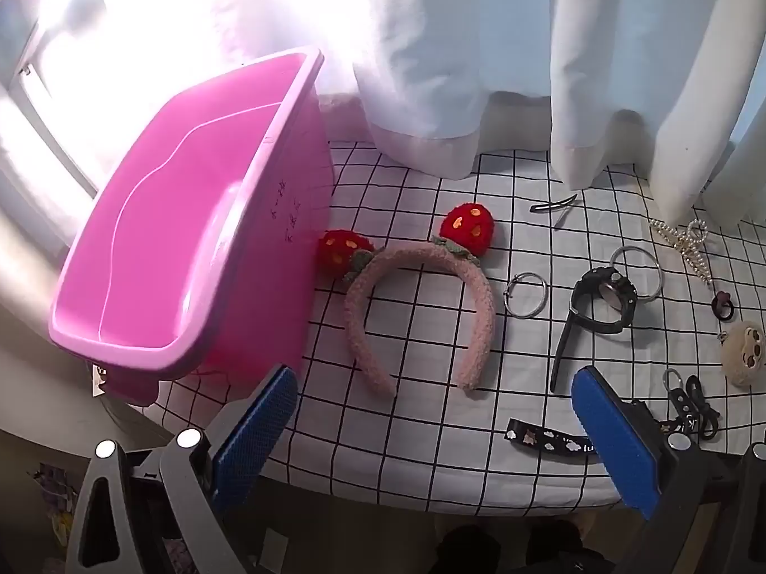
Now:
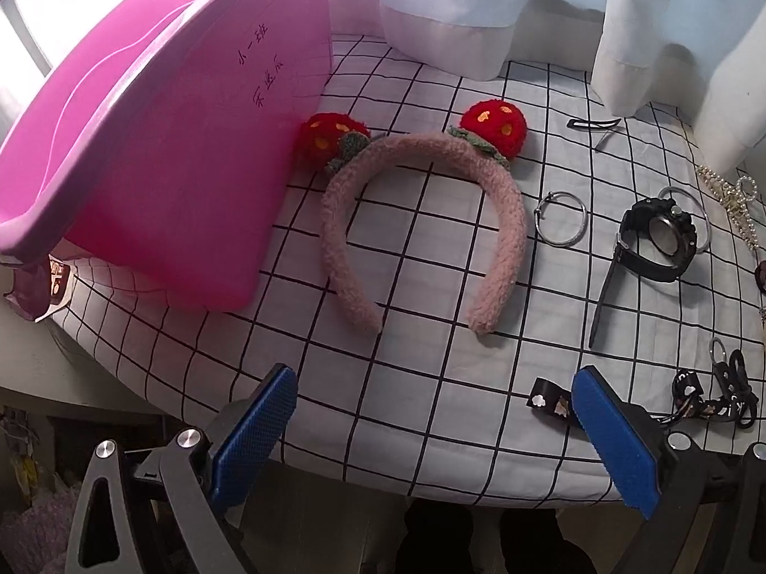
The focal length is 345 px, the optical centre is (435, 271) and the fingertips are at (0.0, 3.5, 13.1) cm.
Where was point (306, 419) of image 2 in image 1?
[347, 459]
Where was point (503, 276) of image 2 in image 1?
[479, 349]
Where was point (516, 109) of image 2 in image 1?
[484, 209]
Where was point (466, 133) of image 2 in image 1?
[445, 241]
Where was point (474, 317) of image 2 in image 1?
[461, 379]
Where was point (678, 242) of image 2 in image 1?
[620, 301]
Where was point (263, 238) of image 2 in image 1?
[301, 331]
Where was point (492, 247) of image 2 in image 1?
[472, 325]
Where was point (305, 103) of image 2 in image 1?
[318, 216]
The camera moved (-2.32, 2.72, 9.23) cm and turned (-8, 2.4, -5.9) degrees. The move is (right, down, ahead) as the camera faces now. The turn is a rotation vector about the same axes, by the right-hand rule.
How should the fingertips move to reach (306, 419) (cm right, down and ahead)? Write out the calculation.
Same point in image 1: (347, 459)
Lens distortion: too large to triangulate
Estimated depth ≈ 20.6 cm
Right of the camera ≈ -8.7 cm
Down from the camera ≈ 10.0 cm
From the fingertips = (right, down, depth) - fingertips = (-8.7, 10.0, 20.6) - (0.0, 3.5, 13.1) = (-8.7, 6.5, 7.5) cm
Between the fingers? no
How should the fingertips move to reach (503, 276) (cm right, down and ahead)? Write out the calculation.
Same point in image 1: (479, 349)
Lens distortion: small
Without the rotation = (479, 349) rotated by (8, -2.4, 5.9) degrees = (458, 303)
Parallax in x = 458 - 503 = -45 px
Pixels from centre = 458 - 435 = 23 px
Depth = (focal length × move right - pixels from centre × move ahead) / parallax = (345 × (-2.32) - 23 × 9.23) / (-45) = (-800.4 - 212.29) / (-45) = -1012.69 / (-45) = 22.5 cm
Right of the camera = (x - centre x) × depth / focal length = (503 - 435) × 22.5 / 345 = 4.4 cm
Down from the camera = (y - centre y) × depth / focal length = (276 - 271) × 22.5 / 345 = 0.3 cm
From the fingertips = (right, down, depth) - fingertips = (4.4, 0.3, 22.5) - (0.0, 3.5, 13.1) = (4.4, -3.2, 9.4) cm
Between the fingers? no
